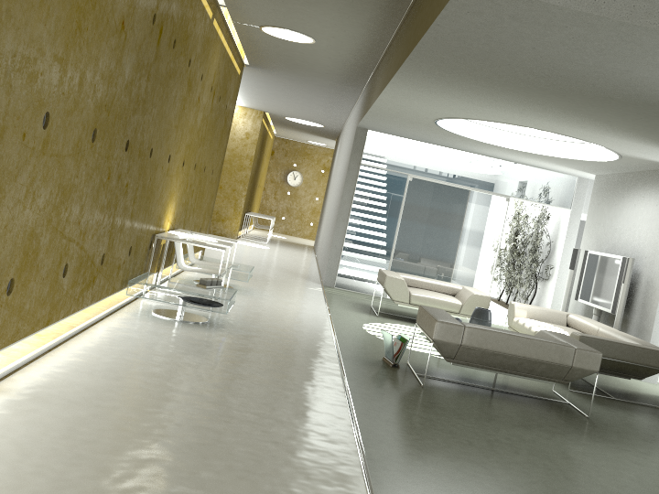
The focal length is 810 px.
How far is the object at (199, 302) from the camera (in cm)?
752.5
